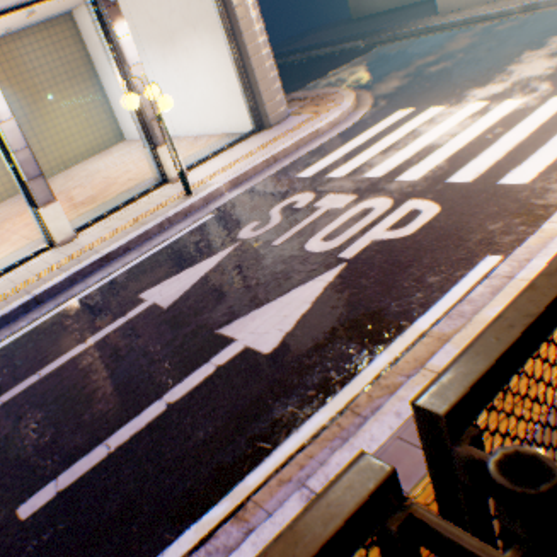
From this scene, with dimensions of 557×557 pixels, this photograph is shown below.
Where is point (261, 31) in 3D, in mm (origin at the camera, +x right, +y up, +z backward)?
(-455, 5736, -12515)

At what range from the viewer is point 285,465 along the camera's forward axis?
4300 mm

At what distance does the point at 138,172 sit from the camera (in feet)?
44.9

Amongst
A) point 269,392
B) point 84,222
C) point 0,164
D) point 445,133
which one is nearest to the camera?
point 269,392

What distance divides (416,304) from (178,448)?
107 inches

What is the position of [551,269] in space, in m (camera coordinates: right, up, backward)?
(0.58, 0.02, -1.28)

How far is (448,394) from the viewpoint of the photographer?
1044 millimetres

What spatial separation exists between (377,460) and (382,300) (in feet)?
16.5

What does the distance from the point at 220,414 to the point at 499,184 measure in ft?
15.7

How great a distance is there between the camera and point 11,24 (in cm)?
1273

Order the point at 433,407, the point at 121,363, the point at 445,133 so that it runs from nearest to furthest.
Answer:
the point at 433,407
the point at 121,363
the point at 445,133

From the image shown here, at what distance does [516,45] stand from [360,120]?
4.41 m

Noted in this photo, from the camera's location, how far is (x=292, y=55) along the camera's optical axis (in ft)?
77.6

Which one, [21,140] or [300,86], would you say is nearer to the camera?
[21,140]

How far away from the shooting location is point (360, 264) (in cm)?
668

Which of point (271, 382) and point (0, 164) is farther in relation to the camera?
point (0, 164)

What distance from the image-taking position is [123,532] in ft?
13.6

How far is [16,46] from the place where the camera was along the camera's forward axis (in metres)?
15.5

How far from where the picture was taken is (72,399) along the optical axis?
589 cm

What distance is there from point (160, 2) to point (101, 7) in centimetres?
365

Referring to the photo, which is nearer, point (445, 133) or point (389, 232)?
point (389, 232)

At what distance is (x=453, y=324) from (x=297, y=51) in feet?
70.7

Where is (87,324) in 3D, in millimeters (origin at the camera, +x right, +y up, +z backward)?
(-2716, -645, -7405)
